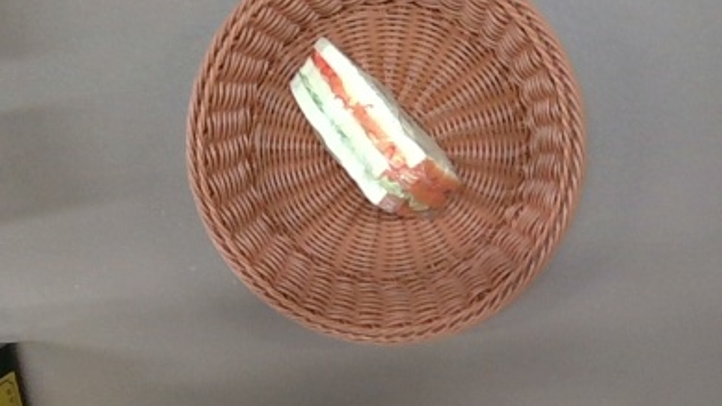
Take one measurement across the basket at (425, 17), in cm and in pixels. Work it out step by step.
Physical size ≈ 28.9 cm
Opposite edges: (188, 140), (583, 140)
Size in the image = 583 - 188 = 395 px
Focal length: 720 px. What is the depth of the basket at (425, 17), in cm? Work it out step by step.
Distance from the camera = focal length * physical size / size in the image = 720 * 28.9 / 395 = 52.7 cm
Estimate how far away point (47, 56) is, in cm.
58.0
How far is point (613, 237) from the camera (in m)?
0.595
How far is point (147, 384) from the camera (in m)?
0.641
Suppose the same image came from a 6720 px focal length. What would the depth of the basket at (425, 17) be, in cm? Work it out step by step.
Distance from the camera = focal length * physical size / size in the image = 6720 * 28.9 / 395 = 491.7 cm
